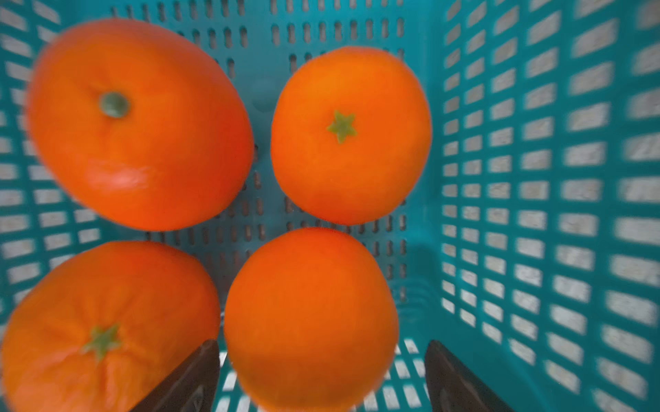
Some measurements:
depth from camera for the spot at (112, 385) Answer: 0.09 metres.
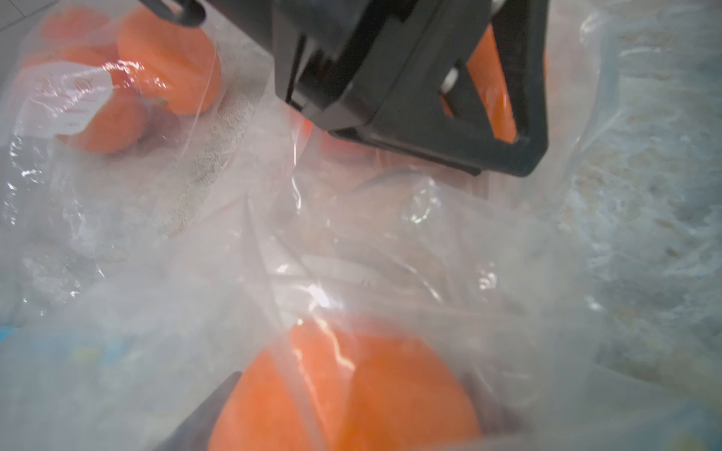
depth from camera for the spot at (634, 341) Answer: 0.12 metres.
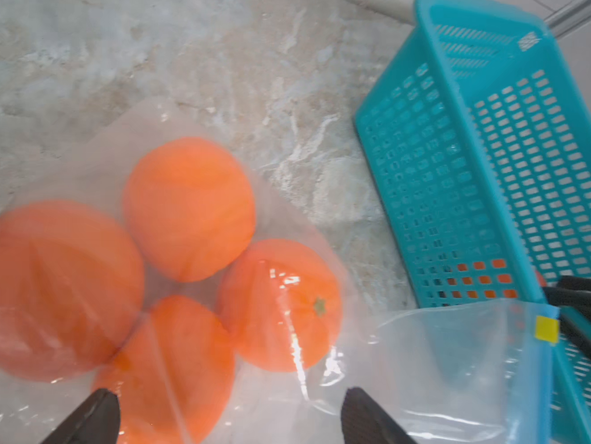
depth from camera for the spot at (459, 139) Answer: 0.25 metres.
